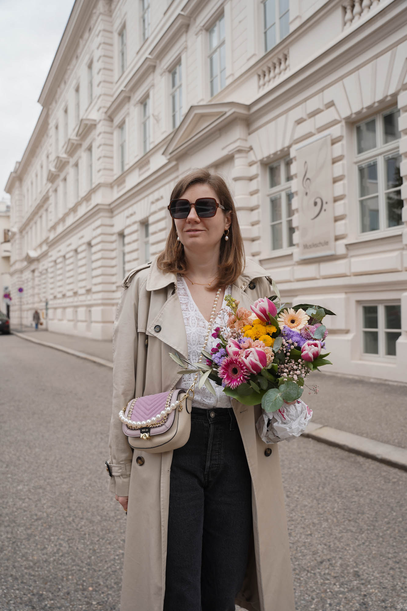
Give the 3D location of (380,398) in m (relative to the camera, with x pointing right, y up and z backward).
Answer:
(2.48, -1.31, -6.72)

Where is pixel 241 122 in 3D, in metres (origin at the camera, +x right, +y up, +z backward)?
(0.89, 4.29, -11.23)

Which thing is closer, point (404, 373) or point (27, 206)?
point (404, 373)

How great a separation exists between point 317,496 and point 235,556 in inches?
84.1

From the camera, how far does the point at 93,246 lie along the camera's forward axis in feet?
71.2

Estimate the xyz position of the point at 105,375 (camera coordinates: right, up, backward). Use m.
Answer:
(-2.15, -1.52, -10.48)

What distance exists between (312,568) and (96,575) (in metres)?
1.24

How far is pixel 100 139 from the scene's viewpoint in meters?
20.7

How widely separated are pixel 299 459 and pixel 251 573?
2835mm

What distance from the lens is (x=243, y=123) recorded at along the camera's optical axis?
1126cm

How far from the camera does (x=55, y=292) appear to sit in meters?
29.6

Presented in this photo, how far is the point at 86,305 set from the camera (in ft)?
74.4

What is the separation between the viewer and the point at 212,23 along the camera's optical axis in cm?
1305

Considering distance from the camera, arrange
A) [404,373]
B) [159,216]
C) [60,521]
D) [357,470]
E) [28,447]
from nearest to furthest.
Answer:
[60,521]
[357,470]
[28,447]
[404,373]
[159,216]

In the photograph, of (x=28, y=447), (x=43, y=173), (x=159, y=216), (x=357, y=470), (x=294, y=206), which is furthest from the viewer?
(x=43, y=173)

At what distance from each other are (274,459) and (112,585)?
1.41 metres

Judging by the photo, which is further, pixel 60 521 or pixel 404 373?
pixel 404 373

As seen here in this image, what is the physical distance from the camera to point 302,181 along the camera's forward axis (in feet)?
31.2

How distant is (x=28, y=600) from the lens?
8.28ft

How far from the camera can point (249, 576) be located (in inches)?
76.7

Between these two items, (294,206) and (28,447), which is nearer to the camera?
(28,447)

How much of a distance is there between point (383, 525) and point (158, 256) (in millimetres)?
2503

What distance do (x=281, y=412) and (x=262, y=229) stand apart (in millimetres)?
9600
